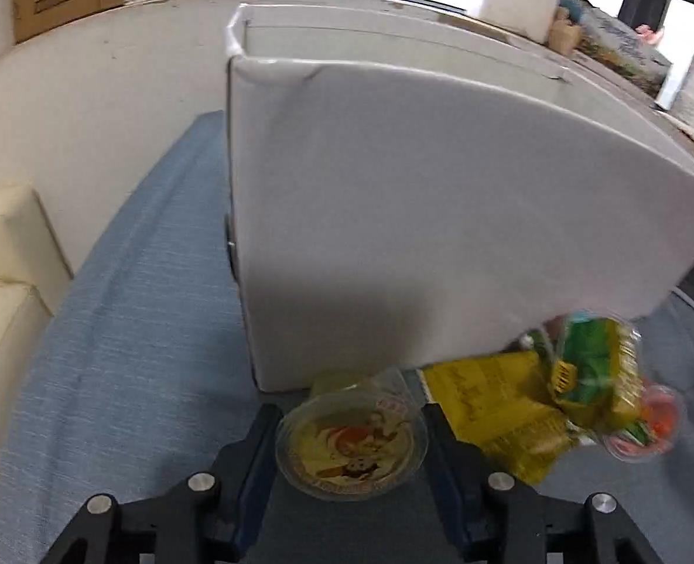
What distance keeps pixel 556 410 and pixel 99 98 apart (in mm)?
562

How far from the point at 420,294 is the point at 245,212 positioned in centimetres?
5.9

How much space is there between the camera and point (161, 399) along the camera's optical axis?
0.414ft

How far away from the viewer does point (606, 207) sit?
0.10 meters

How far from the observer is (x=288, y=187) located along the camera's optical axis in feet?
0.23

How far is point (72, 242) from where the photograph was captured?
1.752ft

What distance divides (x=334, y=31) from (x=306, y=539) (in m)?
0.28

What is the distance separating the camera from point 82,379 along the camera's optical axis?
0.12m

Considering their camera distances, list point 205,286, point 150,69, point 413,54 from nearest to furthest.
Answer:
point 205,286
point 413,54
point 150,69

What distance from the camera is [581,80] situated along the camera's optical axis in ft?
0.77

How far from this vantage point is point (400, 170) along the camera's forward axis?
0.238 feet

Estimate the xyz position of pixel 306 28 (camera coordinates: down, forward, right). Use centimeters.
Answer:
(-17.3, 20.0, -2.8)

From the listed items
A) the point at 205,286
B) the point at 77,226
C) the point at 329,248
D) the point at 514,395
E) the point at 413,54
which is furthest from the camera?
the point at 77,226

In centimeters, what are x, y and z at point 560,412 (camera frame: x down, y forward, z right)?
(4.8, 11.4, 8.3)

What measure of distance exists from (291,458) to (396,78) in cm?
10.2

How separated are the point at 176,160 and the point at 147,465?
22.9 cm

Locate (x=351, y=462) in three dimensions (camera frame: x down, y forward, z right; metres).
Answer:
(0.052, 0.095, 0.001)

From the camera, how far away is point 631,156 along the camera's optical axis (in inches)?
3.13

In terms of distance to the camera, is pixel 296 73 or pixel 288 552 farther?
pixel 288 552

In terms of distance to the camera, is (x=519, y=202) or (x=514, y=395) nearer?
(x=519, y=202)

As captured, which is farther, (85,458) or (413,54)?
(413,54)

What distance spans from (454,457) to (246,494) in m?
0.05

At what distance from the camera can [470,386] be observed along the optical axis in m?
0.14
